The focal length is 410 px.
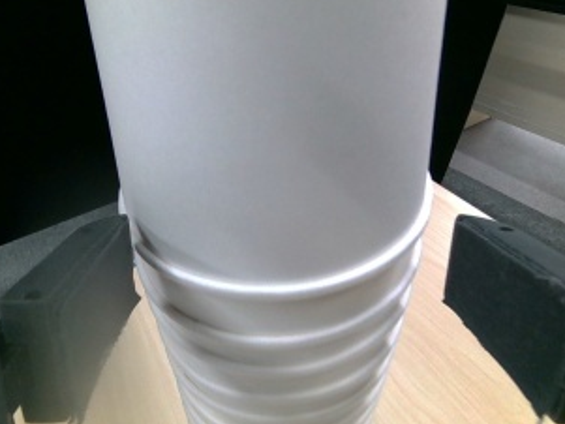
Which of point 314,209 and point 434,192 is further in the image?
point 434,192

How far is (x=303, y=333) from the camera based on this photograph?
0.290 ft

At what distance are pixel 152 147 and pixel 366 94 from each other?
0.04 metres

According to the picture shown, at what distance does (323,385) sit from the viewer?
4.09 inches

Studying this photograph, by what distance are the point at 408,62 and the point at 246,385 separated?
0.262 feet

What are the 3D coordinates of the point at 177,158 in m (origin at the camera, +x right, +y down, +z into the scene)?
(-0.019, -0.010, 0.072)

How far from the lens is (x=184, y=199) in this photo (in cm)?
7.6

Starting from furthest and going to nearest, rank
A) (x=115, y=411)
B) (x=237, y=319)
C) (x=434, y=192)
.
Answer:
(x=434, y=192) > (x=115, y=411) > (x=237, y=319)

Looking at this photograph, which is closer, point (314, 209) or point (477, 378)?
point (314, 209)

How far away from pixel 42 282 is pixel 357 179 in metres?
0.06

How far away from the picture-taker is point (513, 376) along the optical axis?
3.28 inches

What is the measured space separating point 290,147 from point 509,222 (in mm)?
1530

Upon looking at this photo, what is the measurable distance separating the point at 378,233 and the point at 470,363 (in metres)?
0.33

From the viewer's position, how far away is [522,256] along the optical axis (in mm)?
81

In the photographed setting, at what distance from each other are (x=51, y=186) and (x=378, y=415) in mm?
1152

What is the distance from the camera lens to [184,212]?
0.08 metres

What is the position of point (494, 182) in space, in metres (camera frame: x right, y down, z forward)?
(0.796, -0.110, 1.595)

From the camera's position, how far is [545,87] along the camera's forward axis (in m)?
1.35

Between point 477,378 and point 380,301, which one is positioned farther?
point 477,378

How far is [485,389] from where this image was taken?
33.8 cm

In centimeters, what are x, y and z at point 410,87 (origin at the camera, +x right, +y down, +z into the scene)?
(2.2, -2.2, 7.3)

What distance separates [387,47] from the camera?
66 mm

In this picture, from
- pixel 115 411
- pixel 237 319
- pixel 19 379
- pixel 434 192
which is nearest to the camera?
pixel 19 379
